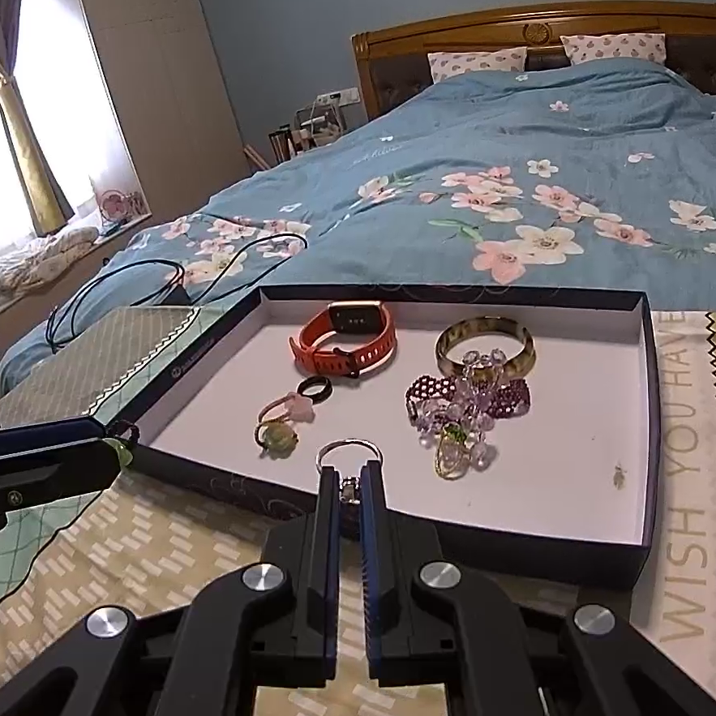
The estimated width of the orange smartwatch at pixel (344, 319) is 2.8 inches.
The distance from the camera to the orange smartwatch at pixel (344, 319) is 14.1 inches.
